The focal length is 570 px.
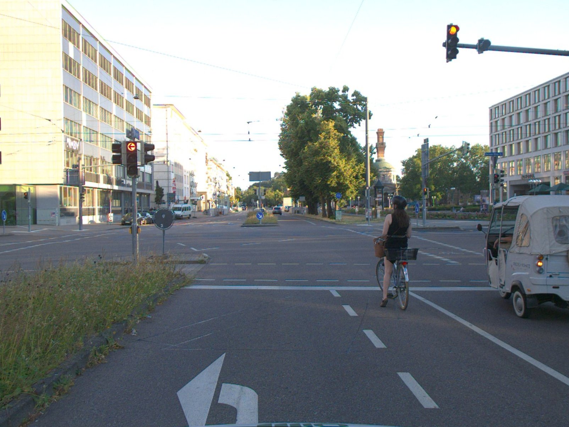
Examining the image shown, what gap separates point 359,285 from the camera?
11.9 meters

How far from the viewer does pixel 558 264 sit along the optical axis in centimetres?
810

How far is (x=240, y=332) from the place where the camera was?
23.8 feet

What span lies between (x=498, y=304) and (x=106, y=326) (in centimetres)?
646

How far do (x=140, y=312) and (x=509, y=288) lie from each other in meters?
5.62

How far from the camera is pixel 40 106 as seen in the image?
5882 cm

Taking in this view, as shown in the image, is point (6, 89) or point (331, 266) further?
point (6, 89)

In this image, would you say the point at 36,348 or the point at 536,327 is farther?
the point at 536,327

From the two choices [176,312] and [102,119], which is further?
[102,119]

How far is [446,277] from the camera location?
13530mm

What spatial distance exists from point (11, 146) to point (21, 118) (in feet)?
9.64

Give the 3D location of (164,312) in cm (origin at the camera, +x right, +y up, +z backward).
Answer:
(-178, -140, -848)

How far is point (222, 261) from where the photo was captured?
17.5m

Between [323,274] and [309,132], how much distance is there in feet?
208

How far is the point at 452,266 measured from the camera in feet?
53.1

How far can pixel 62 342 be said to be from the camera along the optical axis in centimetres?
575

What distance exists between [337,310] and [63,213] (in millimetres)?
57169

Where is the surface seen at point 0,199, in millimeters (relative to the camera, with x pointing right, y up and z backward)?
(-27175, 1255, -54375)

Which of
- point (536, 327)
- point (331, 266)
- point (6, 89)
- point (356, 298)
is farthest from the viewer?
point (6, 89)

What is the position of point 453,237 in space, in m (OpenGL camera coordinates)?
(8.01, -1.07, -27.46)

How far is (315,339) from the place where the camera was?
6889 mm

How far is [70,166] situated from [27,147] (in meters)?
4.94

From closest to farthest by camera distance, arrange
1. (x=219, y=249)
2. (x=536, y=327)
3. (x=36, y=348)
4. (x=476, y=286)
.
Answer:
(x=36, y=348)
(x=536, y=327)
(x=476, y=286)
(x=219, y=249)
